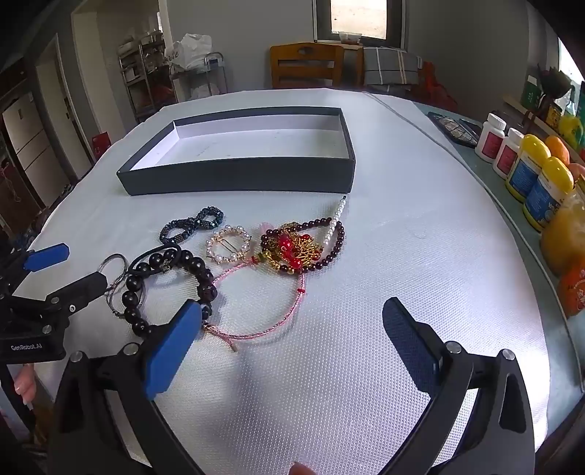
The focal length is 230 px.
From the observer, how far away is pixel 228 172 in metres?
0.217

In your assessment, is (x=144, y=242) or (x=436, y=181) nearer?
(x=144, y=242)

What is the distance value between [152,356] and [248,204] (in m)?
0.178

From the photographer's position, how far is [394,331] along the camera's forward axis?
3.58 inches

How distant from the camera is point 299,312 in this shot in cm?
14.7

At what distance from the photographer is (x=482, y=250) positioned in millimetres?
167

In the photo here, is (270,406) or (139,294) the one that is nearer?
(270,406)

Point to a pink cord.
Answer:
(293, 307)

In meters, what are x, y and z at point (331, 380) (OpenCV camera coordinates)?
(0.025, 0.086, 0.116)

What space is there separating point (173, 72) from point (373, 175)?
1.415m

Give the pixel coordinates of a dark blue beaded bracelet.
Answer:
(190, 225)

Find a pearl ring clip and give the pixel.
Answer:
(219, 256)

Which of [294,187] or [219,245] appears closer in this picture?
[219,245]

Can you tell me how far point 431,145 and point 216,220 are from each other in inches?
14.11

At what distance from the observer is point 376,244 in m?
0.181

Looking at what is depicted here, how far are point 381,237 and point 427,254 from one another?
4.6 centimetres

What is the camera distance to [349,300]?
15.1 centimetres

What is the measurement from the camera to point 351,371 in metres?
0.118

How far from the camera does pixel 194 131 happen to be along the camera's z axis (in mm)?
342

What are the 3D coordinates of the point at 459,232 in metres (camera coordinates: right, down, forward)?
(0.174, -0.008, 0.184)
